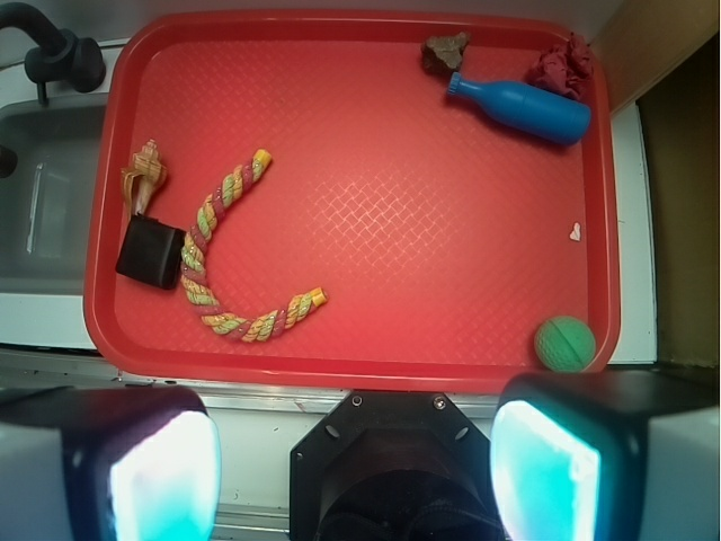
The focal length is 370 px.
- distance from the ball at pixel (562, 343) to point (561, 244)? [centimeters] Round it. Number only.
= 8
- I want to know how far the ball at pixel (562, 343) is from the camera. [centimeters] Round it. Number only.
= 25
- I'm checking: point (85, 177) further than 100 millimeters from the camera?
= yes
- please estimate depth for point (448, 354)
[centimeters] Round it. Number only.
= 28
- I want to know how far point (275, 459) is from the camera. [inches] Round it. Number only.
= 11
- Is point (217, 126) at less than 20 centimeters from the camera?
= no
